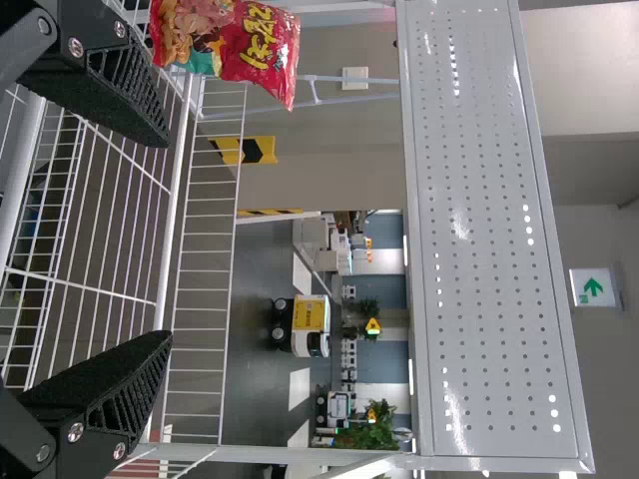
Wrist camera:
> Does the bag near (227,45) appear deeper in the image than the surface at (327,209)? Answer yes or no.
no
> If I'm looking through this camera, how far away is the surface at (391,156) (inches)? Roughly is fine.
69 inches
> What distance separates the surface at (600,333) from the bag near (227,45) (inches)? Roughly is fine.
101 inches
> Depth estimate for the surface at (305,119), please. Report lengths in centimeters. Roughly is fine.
175 centimeters
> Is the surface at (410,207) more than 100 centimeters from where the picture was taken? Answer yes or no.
no
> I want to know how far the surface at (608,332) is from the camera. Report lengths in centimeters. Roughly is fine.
223 centimeters
